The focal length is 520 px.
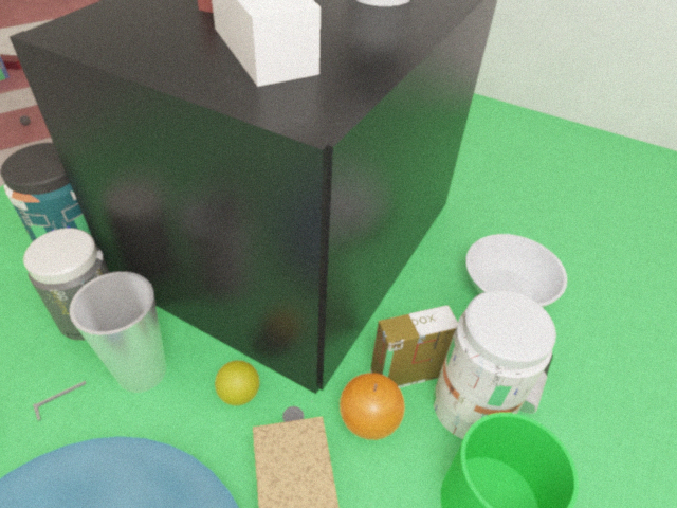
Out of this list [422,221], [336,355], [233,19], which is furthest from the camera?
[422,221]

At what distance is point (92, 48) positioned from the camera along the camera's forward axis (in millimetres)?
389

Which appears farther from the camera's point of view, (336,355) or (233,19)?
(336,355)

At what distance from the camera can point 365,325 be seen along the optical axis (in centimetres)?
57.4

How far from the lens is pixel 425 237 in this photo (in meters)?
0.68

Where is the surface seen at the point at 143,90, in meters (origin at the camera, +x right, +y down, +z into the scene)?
(-0.136, -0.114, 0.355)

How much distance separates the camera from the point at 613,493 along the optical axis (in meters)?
0.46

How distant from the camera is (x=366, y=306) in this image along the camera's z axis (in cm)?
54.4

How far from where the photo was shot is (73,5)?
6.349 feet

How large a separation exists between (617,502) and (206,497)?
354mm

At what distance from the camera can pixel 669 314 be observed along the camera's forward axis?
60.8 cm

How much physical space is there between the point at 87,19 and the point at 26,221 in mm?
225

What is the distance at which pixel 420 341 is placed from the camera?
18.50 inches

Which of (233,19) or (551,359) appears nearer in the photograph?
(233,19)

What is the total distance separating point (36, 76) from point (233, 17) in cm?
17.9

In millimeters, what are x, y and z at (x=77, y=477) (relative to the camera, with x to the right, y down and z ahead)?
(-222, 191, 434)

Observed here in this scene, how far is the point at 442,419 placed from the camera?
489 millimetres

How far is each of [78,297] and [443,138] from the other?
1.292 feet

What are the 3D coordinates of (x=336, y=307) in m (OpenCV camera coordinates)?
(-0.001, 0.047, 0.448)

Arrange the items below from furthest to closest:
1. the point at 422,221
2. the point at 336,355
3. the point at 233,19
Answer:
1. the point at 422,221
2. the point at 336,355
3. the point at 233,19

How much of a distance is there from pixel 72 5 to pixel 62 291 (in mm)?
1906

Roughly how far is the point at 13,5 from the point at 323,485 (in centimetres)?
223.2
